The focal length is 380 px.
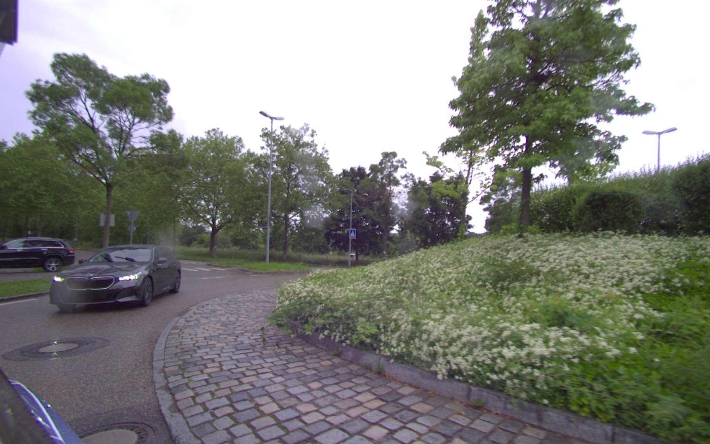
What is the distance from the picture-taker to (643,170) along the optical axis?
1145cm

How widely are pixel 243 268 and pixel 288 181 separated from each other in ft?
34.9

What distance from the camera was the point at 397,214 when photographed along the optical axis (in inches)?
1138

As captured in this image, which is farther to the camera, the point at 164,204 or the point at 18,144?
the point at 164,204

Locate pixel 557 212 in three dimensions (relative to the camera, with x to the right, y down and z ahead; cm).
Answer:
(606, -29, 1158)

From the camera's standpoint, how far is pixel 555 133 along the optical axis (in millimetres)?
6916

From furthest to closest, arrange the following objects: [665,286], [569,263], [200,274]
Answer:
[200,274] > [569,263] > [665,286]

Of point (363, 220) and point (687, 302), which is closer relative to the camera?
point (687, 302)

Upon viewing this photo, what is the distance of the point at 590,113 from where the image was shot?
20.2 ft

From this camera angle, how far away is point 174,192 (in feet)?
157

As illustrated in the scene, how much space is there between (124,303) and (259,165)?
964 inches

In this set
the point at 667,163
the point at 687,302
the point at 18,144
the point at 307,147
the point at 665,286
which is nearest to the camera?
the point at 687,302

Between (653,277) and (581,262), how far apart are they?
867 mm

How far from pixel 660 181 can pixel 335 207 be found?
2622cm

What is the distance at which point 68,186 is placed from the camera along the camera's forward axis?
144 ft

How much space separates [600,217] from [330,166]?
29.1m

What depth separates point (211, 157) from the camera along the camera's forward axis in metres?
42.8

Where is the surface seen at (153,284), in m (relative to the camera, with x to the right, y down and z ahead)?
(-5.16, 1.55, 9.68)

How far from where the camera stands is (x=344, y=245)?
39798 millimetres

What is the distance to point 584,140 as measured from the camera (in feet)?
22.1

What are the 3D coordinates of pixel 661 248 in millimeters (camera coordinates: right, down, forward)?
(4894, 410, 6208)

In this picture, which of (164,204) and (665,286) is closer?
(665,286)

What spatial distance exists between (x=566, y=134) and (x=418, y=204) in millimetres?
21907
